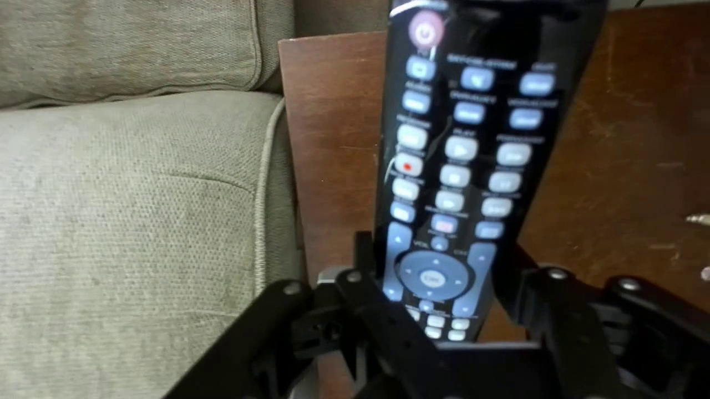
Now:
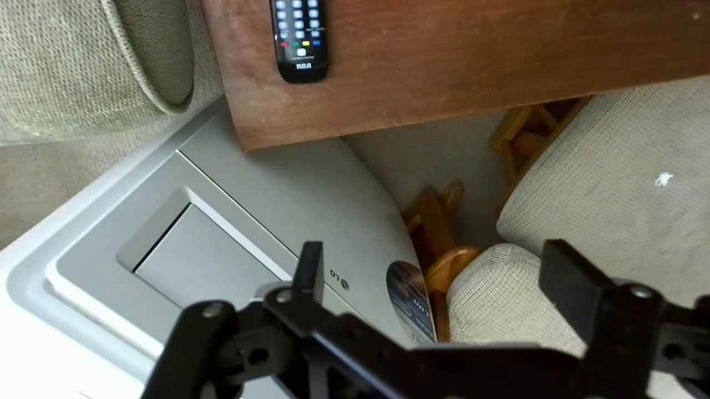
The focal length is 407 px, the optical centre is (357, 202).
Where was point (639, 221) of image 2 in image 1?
out of view
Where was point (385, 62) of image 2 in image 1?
hidden
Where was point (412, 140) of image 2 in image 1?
hidden
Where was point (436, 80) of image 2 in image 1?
hidden
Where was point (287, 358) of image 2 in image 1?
on the gripper
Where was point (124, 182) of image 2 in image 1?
out of view
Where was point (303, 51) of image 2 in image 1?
hidden
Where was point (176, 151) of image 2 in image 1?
out of view
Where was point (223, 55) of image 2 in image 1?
hidden
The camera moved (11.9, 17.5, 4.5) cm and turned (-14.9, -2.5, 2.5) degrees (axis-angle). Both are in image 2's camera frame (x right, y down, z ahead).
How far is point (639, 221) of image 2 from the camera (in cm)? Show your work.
Same point in image 1: out of view, so can't triangulate
Depth by eye ≈ 78.2 cm
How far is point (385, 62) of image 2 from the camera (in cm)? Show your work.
Same point in image 1: hidden, so can't triangulate
Depth by eye ≈ 41.3 cm
